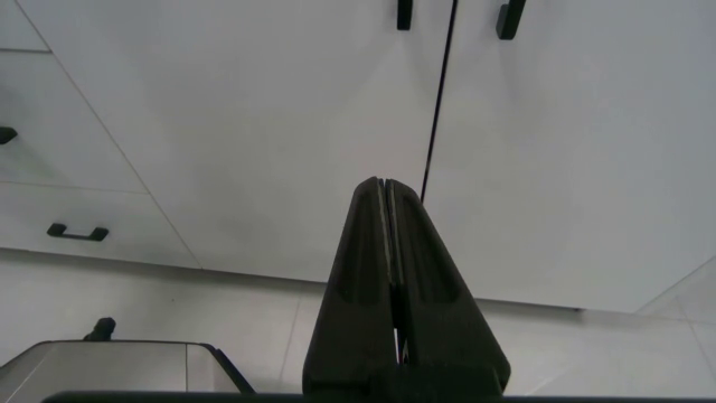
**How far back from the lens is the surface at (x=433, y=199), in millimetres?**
454 millimetres.

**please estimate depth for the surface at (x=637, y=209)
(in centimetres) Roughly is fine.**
43 centimetres.

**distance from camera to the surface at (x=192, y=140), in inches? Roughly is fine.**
The camera is 16 inches from the surface at (x=192, y=140).

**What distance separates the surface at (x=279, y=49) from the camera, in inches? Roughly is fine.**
It's about 13 inches away.

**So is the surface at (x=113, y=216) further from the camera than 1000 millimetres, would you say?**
No

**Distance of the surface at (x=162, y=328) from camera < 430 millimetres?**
No

